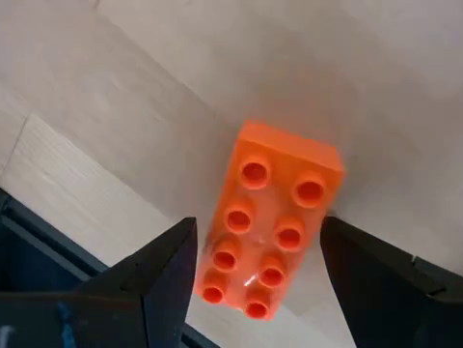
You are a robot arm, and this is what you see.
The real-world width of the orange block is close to three centimetres.
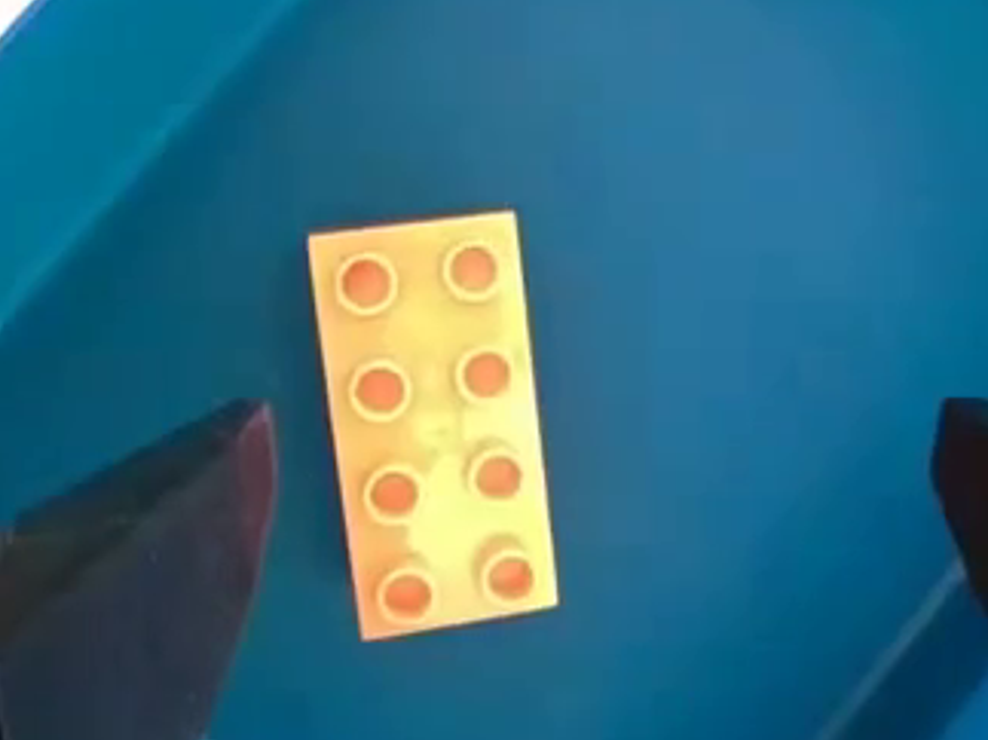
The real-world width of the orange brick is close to three centimetres.
